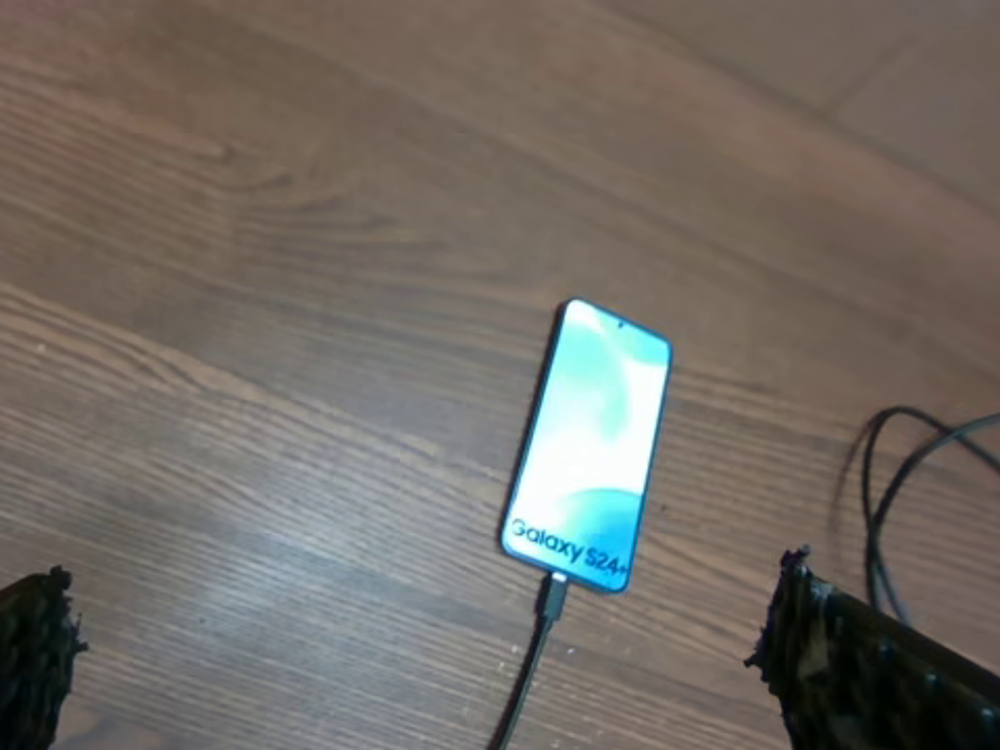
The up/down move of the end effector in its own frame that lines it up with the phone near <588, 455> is 5.2 inches down.
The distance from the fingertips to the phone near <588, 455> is 11.8 inches.
